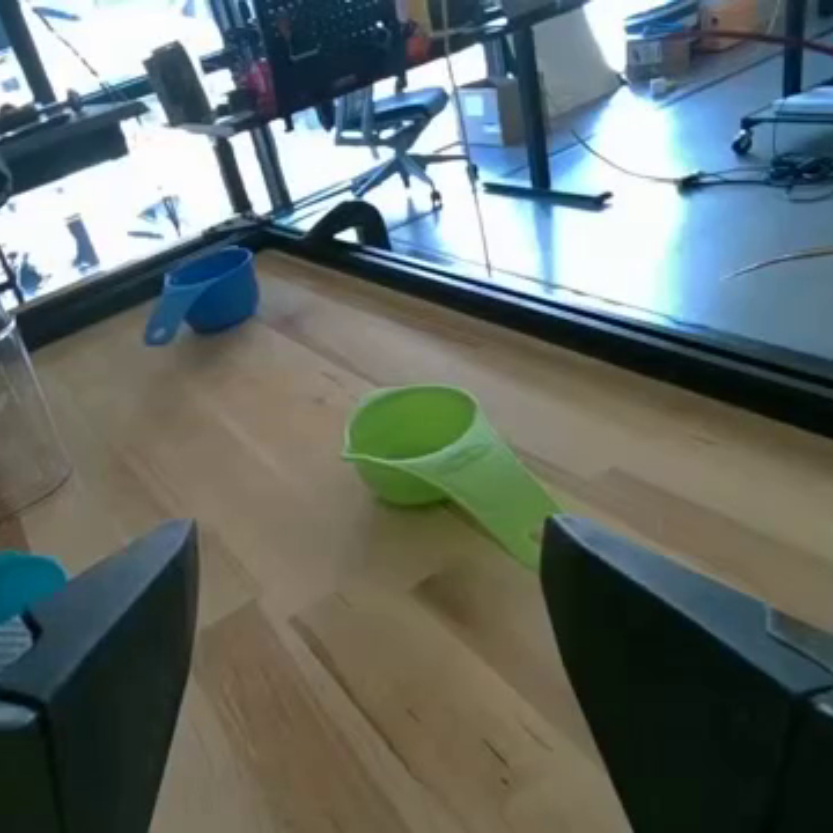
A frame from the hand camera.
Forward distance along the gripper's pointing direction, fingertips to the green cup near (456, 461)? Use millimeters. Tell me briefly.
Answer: Approximately 204 millimetres.
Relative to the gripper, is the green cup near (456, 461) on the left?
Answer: nope
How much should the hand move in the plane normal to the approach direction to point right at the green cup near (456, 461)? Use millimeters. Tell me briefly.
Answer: Shift 54 millimetres right and 76 millimetres down.
